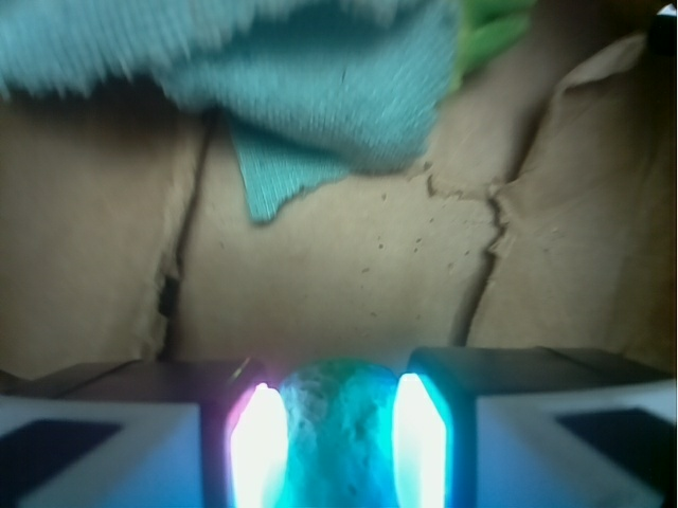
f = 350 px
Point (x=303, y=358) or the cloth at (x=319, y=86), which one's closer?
cloth at (x=319, y=86)
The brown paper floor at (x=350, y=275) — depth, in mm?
120
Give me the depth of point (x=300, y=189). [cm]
11.7
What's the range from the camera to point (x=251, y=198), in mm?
112
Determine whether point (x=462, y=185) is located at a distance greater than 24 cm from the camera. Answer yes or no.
No
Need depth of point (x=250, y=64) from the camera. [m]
0.073
